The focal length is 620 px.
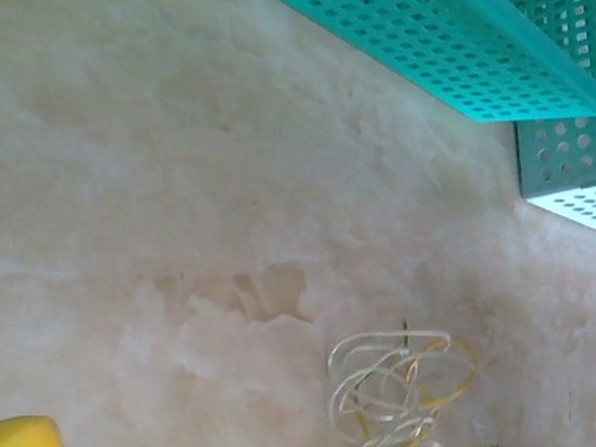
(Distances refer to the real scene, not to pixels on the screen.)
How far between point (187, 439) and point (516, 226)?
0.924ft

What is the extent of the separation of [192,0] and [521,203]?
273 millimetres

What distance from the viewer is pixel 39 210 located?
0.223m

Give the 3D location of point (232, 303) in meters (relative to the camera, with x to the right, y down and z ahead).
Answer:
(-0.027, 0.034, 0.264)

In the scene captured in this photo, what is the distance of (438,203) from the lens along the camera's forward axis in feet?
1.216

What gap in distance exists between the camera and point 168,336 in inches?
9.55

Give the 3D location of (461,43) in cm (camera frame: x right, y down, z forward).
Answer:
(8.2, -9.0, 30.1)

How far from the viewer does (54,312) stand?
0.716 ft

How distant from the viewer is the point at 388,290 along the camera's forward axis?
0.326 metres

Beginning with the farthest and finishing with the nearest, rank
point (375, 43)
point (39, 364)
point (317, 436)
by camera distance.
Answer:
1. point (375, 43)
2. point (317, 436)
3. point (39, 364)

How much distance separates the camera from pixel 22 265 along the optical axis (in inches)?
8.49

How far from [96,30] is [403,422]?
23.0 centimetres

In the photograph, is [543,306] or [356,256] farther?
[543,306]

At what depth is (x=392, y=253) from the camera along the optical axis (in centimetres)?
33.4

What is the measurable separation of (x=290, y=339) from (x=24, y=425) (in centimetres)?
19.2

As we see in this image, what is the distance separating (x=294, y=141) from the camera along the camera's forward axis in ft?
1.000

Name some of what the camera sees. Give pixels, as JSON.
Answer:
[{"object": "cables", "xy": [388, 396]}]

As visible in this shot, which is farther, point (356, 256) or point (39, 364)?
point (356, 256)
